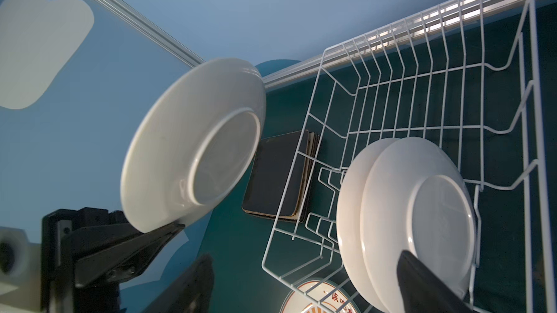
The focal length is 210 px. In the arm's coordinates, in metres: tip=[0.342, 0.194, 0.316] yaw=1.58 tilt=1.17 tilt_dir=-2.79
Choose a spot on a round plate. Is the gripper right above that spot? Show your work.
Round plate: pixel (415, 206)
Spot straight below the gripper: (435, 287)
Offset right in the image ≈ 0.028 m (measured in the arm's xy plane; from this camera angle, the point appears left of the landing spot)
Offset up in the image ≈ 0.064 m
Image right, in the arm's axes = (cos(yaw), sin(yaw)) = (cos(1.58), sin(1.58)) = (-0.009, 1.000)
Image up, in the arm's axes = (-sin(yaw), cos(yaw)) = (-1.000, -0.009)
Move = offset right × image right + offset up × image up = 0.028 × (-0.009, 1.000) + 0.064 × (-1.000, -0.009) = (-0.064, 0.027) m
Goal = tip + move = (0.342, 0.194) + (-0.064, 0.027) = (0.278, 0.221) m
Length of the move = √((-0.064)² + 0.027²) = 0.069 m
Lined up (within 0.02 m)? 0.069 ≥ 0.02, so no
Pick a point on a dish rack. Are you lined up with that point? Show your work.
Dish rack: pixel (386, 92)
Spot straight below the gripper: (435, 287)
Offset right in the image ≈ 0.015 m (measured in the arm's xy plane; from this camera angle, the point appears left of the landing spot)
Offset up in the image ≈ 0.334 m
Image right, in the arm's axes = (cos(yaw), sin(yaw)) = (cos(1.58), sin(1.58)) = (-0.009, 1.000)
Image up, in the arm's axes = (-sin(yaw), cos(yaw)) = (-1.000, -0.009)
Move = offset right × image right + offset up × image up = 0.015 × (-0.009, 1.000) + 0.334 × (-1.000, -0.009) = (-0.334, 0.012) m
Goal = tip + move = (0.342, 0.194) + (-0.334, 0.012) = (0.008, 0.206) m
Length of the move = √((-0.334)² + 0.012²) = 0.334 m
Lined up (within 0.02 m)? 0.334 ≥ 0.02, so no
